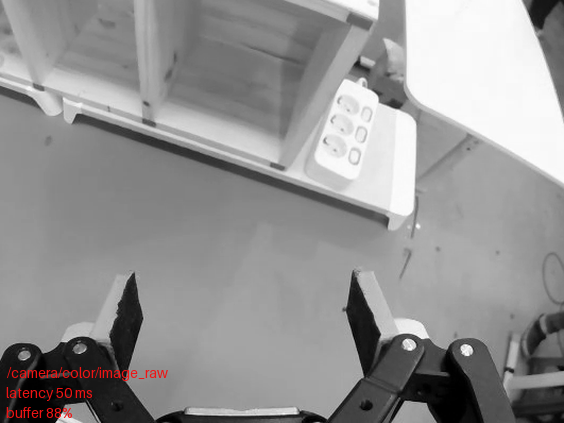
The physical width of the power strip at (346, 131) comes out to 2.7 inches.
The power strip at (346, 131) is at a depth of 21.3 inches.
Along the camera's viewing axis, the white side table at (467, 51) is 34.2 inches out.
